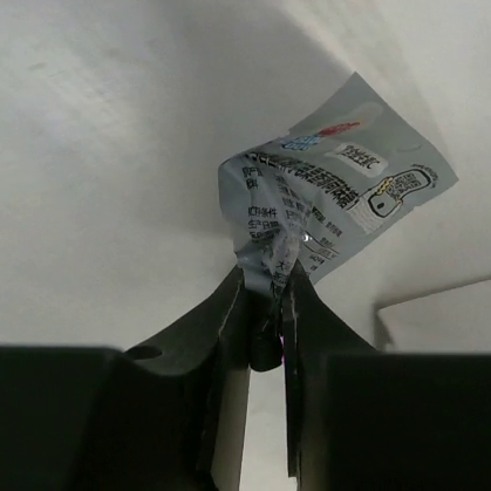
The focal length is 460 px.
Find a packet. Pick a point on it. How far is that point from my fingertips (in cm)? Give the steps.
Where the fingertips would meet: pixel (270, 267), depth ≈ 14.9 cm
Packet: pixel (308, 197), depth ≈ 11.8 cm
Ahead = object depth - fingertip depth = 11.8 - 14.9 = -3.1 cm
Right of the fingertips ≈ 1.1 cm
Down from the fingertips ≈ -2.1 cm
Distance = sqrt(ahead^2 + right^2 + down^2) = sqrt((-3.1)^2 + 1.1^2 + (-2.1)^2) = 3.9 cm
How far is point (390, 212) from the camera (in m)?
0.131
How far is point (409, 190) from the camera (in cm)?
13.2
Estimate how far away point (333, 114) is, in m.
0.133
